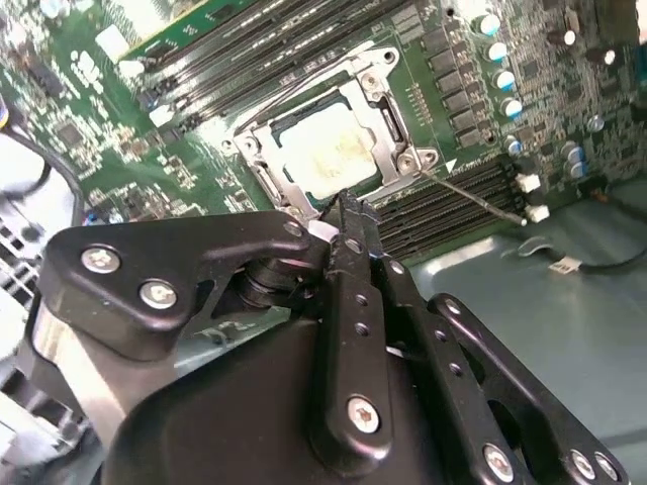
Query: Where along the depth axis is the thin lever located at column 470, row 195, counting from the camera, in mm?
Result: It's roughly 225 mm from the lens.
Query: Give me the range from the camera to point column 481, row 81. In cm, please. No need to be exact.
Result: About 19 cm from the camera.
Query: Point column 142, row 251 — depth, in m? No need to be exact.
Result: 0.08 m.
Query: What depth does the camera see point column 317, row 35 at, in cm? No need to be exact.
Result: Around 19 cm.
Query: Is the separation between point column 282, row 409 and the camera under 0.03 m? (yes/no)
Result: no
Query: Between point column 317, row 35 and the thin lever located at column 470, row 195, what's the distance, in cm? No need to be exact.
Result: approx 12 cm
